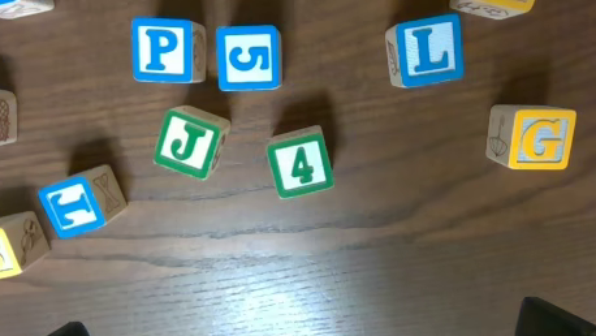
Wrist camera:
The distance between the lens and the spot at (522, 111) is 21.1 centimeters.
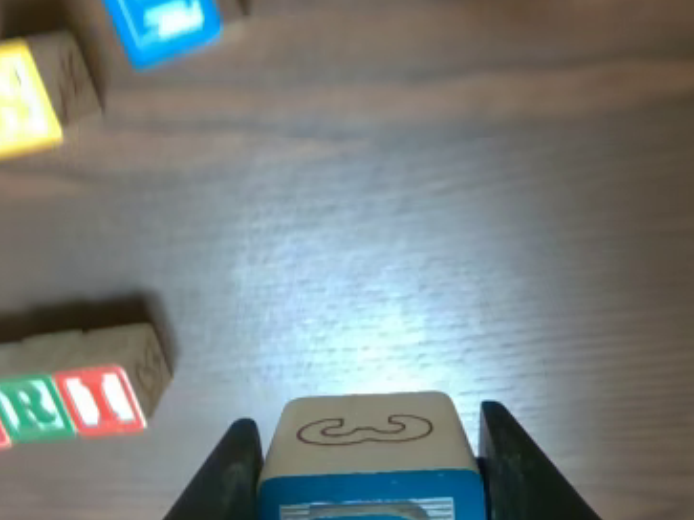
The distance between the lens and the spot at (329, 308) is 24.8 centimeters.
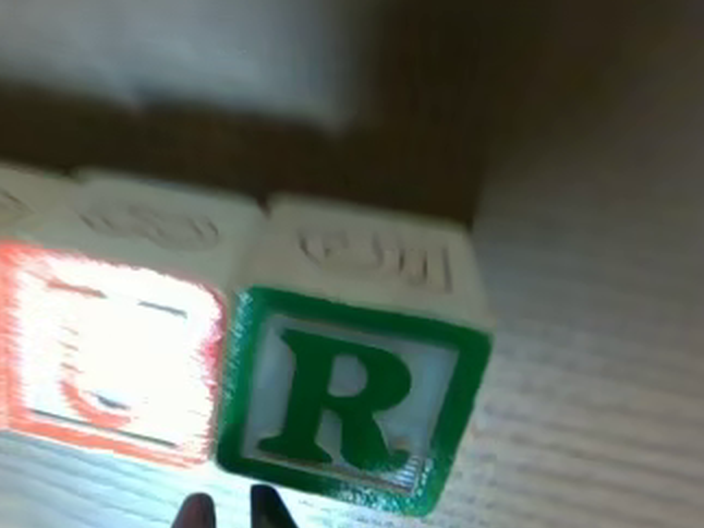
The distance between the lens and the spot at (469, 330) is 8.3 centimeters.
